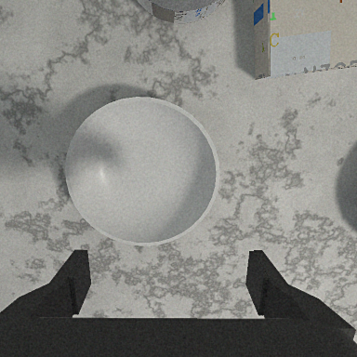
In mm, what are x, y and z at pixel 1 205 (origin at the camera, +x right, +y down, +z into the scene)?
(-165, 26, 228)

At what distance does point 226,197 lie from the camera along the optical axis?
0.773 feet

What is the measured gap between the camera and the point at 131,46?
196mm

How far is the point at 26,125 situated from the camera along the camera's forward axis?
20.9cm

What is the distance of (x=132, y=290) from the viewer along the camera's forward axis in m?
0.260

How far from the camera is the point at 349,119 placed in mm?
221

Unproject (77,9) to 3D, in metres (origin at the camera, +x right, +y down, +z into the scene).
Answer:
(-0.076, -0.127, 0.187)

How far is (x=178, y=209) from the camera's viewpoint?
0.224 m

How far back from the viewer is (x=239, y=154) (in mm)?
225

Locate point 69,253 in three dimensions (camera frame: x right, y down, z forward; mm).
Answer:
(-108, 74, 244)

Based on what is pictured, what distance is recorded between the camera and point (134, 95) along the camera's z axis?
206 mm

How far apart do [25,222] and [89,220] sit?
0.079 meters

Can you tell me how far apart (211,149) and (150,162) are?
0.186 feet

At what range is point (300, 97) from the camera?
0.214 m
